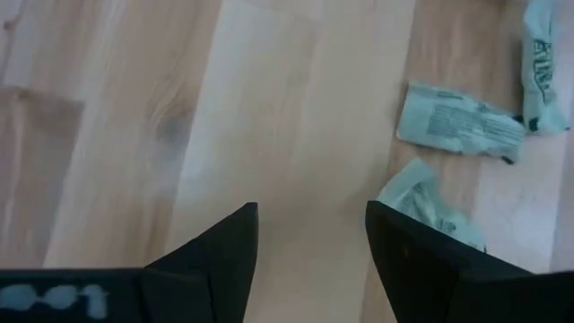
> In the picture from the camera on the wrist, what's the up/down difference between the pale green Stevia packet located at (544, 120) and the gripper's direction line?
up 2.7 centimeters
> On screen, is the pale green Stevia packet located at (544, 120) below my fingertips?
no
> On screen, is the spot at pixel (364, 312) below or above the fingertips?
below
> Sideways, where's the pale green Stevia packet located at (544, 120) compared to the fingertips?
right 11.7 centimeters
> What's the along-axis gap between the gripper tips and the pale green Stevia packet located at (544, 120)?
4.6 centimeters
